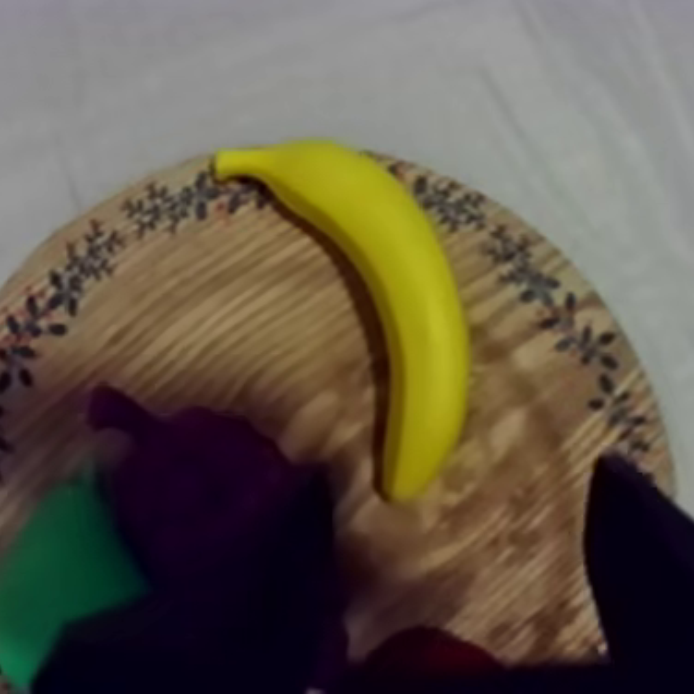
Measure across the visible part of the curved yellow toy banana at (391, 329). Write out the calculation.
True size ≈ 13.8 cm
Endpoints: (294, 143), (453, 447)
Size in pixels = √((453 − 294)² + (447 − 143)²) = 343 px
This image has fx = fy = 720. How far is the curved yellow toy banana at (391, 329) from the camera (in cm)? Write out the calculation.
Depth = focal length × true size / size in pixels = 720 × 13.8 / 343 = 29.0 cm
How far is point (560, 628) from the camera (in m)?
0.30
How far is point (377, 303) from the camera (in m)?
0.28
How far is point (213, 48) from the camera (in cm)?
32.2
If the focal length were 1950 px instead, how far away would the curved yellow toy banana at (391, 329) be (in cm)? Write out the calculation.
Depth = focal length × true size / size in pixels = 1950 × 13.8 / 343 = 78.5 cm
